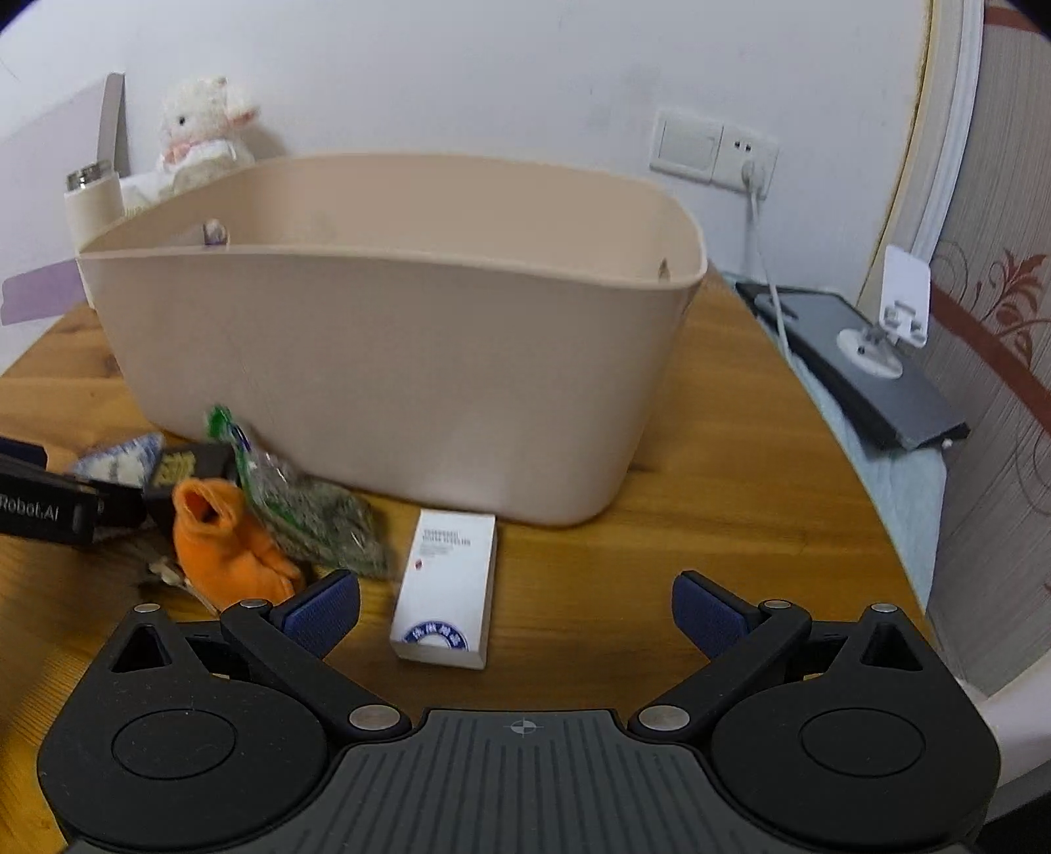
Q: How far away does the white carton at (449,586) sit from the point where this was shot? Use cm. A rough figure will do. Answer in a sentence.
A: The white carton at (449,586) sits about 17cm away.
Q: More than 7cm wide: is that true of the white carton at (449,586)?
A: No.
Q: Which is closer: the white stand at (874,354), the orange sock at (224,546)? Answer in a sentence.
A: The orange sock is the nearer one.
